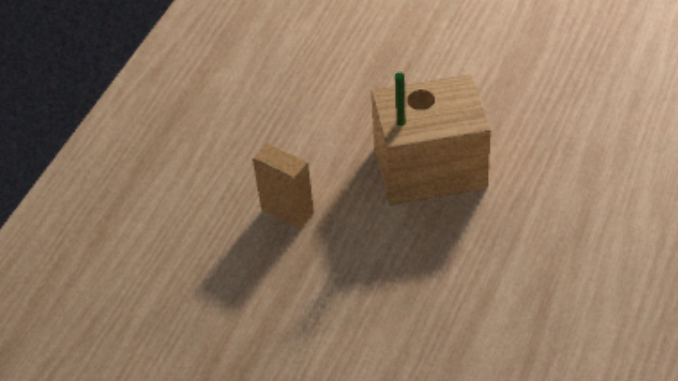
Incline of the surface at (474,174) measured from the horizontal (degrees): 90 degrees
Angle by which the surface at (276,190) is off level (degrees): 90 degrees
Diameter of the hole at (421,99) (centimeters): 1.9 cm
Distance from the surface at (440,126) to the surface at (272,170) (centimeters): 11.4 cm
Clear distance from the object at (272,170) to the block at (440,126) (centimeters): 5.2 cm
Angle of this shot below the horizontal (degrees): 50 degrees
